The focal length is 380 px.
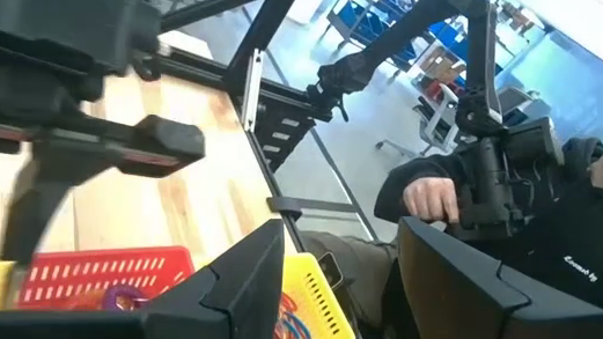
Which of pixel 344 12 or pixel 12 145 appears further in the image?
pixel 344 12

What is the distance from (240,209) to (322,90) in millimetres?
442

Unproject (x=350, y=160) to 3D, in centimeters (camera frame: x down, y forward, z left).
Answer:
(-7.2, 290.1, -37.7)

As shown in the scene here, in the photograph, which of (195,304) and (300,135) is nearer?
(195,304)

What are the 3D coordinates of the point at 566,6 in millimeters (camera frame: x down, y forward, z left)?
(-1863, 4149, -3026)

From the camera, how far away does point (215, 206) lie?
0.509 metres

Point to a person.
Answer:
(586, 212)

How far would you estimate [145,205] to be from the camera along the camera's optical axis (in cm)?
44.3

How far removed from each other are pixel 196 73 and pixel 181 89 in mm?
53

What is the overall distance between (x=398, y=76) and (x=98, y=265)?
17.423ft

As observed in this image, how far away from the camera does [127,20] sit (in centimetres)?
15.2

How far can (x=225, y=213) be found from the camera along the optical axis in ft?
1.662

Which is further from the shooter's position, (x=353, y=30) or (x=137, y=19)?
(x=353, y=30)

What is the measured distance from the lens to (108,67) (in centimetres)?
15.3

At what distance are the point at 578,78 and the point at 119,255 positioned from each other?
4939 millimetres

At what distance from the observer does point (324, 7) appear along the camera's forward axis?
14.197 ft

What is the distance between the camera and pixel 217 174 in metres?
0.556

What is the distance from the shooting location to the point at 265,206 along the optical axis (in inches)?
22.35
